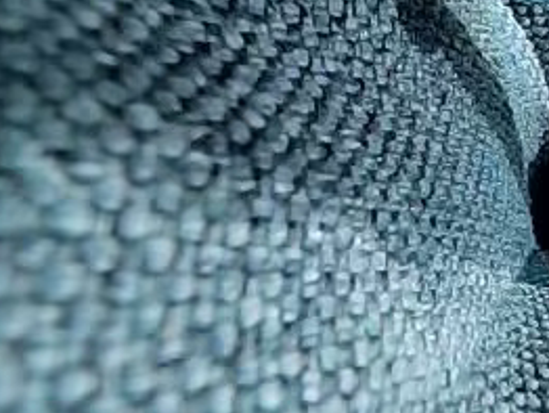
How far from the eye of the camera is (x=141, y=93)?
5.4 centimetres

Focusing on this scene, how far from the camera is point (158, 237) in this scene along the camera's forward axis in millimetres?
52

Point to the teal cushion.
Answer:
[177,250]

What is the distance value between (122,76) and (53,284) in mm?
16

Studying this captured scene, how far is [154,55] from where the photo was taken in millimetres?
55

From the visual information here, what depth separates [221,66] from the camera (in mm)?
57

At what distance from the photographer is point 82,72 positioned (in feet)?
0.172

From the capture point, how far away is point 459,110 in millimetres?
67

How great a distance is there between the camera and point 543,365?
68 millimetres

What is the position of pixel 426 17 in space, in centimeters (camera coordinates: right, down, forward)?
(1.6, -2.0, 6.7)

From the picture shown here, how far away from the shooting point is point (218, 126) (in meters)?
0.056

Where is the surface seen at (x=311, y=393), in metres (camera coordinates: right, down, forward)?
(0.003, 0.016, 0.056)
